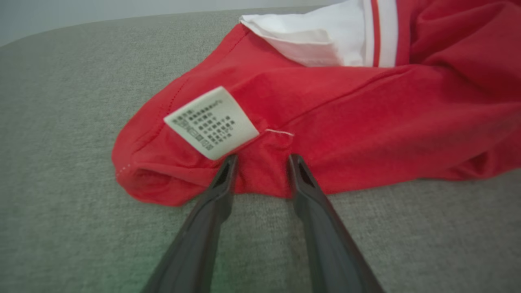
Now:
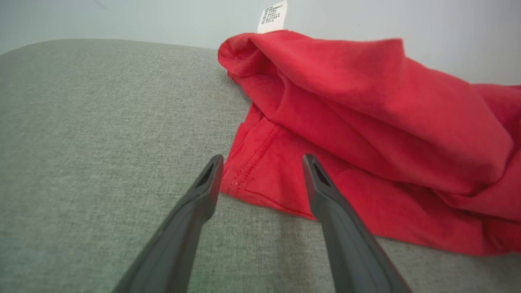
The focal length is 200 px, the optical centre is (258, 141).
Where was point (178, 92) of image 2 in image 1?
[157, 61]
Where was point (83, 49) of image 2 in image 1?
[53, 39]
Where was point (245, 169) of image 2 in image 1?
moved
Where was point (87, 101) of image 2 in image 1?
[62, 89]
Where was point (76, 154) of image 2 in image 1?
[58, 144]
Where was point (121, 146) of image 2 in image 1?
[103, 128]
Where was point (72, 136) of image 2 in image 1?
[51, 127]
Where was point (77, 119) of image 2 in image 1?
[54, 109]
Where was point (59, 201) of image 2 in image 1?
[48, 195]
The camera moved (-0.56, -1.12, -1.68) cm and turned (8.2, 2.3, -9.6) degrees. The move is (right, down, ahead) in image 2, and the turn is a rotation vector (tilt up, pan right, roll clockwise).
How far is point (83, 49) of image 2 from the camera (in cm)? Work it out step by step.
In image 1: (53, 39)
Lens distortion: too large to triangulate
Estimated depth: about 23.8 cm
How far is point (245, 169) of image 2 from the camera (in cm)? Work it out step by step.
In image 1: it moved, so can't triangulate
Estimated depth: about 12.9 cm
